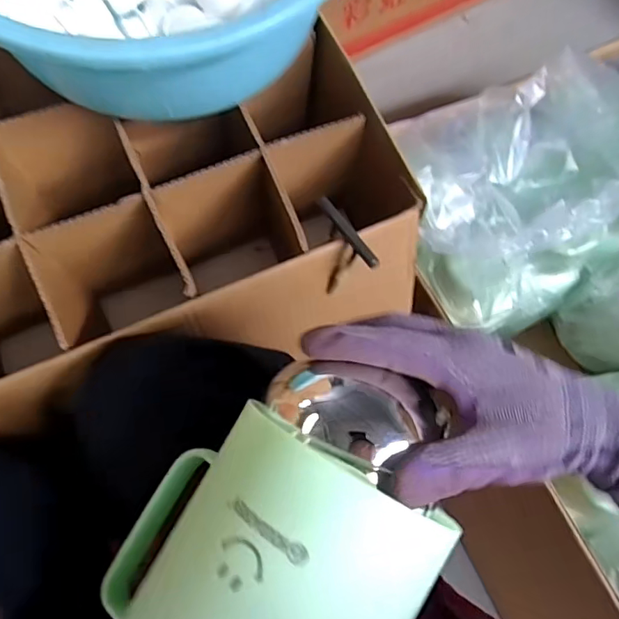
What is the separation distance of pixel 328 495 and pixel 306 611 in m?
0.048

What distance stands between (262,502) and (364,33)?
98.8 cm

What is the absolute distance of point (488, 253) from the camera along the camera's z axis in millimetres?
600

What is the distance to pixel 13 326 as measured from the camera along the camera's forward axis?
0.592 metres

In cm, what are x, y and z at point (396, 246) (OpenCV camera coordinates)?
(8.2, -5.9, 49.5)

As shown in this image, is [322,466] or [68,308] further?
[68,308]

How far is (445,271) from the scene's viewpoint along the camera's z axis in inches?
24.61

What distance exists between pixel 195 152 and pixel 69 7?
0.637 ft

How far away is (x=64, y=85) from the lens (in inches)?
17.84

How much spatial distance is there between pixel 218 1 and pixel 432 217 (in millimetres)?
311

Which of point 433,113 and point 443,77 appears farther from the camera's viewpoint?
point 443,77

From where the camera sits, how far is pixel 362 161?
0.558m

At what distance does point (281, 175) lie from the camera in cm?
50.5

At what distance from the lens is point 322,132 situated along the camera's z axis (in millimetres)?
498

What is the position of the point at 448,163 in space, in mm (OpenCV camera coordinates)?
(167, -175, 634)

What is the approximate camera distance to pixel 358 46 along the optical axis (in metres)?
1.021

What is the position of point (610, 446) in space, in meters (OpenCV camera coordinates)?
(0.145, 0.066, 0.254)

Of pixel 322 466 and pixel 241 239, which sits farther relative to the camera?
pixel 241 239

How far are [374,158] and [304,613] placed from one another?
0.428m

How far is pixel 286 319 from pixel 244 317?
0.150 ft

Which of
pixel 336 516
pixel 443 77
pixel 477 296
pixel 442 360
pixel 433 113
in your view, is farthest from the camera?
pixel 443 77

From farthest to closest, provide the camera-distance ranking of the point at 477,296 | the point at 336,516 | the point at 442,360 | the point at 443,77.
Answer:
the point at 443,77, the point at 477,296, the point at 442,360, the point at 336,516

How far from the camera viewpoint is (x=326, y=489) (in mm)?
228
